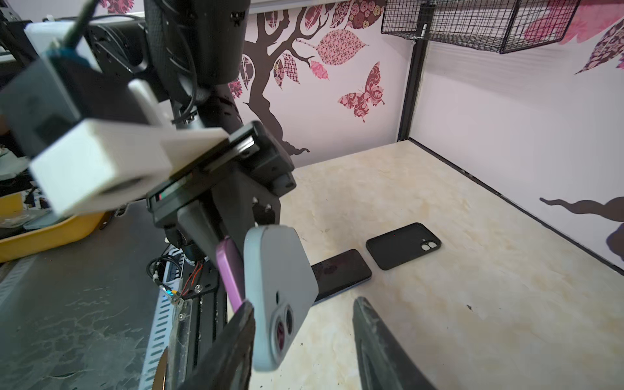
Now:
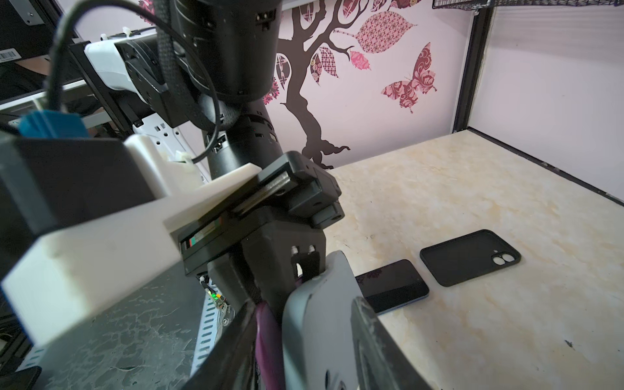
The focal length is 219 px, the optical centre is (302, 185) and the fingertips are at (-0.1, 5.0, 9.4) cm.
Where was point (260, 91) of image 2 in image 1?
[229, 77]
